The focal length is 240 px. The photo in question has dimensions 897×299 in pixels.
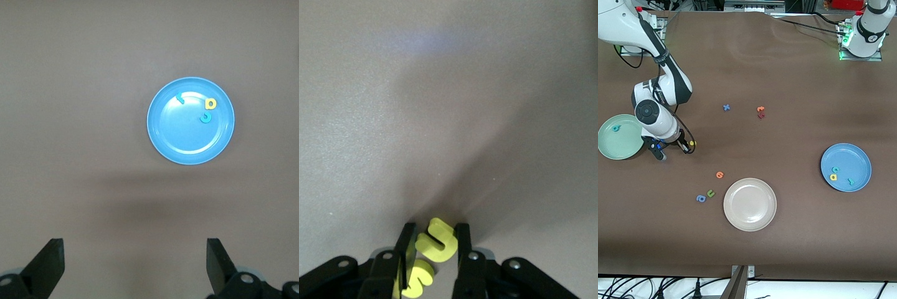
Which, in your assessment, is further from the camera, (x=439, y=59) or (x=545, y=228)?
(x=545, y=228)

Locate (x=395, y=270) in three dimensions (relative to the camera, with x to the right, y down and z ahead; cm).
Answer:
(-2.4, 5.4, 10.8)

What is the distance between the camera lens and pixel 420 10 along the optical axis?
0.129 metres

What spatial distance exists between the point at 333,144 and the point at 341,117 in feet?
0.057

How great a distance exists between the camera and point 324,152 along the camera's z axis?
14.7cm

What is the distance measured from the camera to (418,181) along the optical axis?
0.150 m

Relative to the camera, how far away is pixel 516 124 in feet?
0.464

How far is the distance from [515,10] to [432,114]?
72 millimetres

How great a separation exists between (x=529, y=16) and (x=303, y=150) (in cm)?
15.1

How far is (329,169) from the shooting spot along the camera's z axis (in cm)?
14.9

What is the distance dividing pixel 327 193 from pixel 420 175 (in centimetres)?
6.0

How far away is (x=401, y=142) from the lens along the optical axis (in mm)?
145

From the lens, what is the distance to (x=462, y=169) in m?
0.148

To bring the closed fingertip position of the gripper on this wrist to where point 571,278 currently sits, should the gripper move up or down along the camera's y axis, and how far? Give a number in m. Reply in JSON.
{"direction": "down", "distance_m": 0.029}

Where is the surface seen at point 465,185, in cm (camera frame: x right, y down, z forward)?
(1.1, 2.2, 15.0)

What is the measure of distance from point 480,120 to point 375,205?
0.276ft

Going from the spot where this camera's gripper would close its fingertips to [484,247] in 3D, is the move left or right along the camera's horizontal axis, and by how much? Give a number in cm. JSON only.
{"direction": "right", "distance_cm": 3.1}

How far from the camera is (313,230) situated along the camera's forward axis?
0.158 m

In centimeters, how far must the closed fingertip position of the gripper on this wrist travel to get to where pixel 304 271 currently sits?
9.3

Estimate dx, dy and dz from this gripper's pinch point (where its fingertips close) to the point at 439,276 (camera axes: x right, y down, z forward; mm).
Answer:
(1, 26, 0)

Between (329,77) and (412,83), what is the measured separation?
0.047 meters

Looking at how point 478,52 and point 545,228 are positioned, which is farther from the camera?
point 545,228

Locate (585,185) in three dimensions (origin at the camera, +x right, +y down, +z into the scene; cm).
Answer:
(8.6, 2.3, 14.9)

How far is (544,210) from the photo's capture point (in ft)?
0.501

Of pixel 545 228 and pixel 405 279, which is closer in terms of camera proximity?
pixel 405 279
